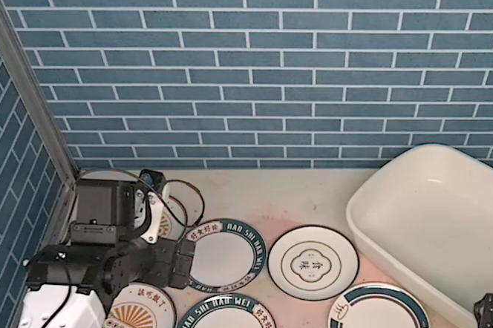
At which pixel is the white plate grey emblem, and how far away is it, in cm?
(311, 261), 107.4 cm
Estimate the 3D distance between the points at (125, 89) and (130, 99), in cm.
2.3
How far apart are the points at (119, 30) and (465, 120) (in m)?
0.717
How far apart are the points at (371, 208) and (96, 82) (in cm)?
60.7
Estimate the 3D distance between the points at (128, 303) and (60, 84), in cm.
46.5
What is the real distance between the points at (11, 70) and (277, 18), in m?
0.516
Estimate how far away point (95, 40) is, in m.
1.020
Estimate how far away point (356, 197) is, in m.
1.074
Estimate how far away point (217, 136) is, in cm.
120.1
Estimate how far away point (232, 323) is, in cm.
99.6
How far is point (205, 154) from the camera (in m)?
1.253
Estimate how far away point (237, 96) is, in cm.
111.5
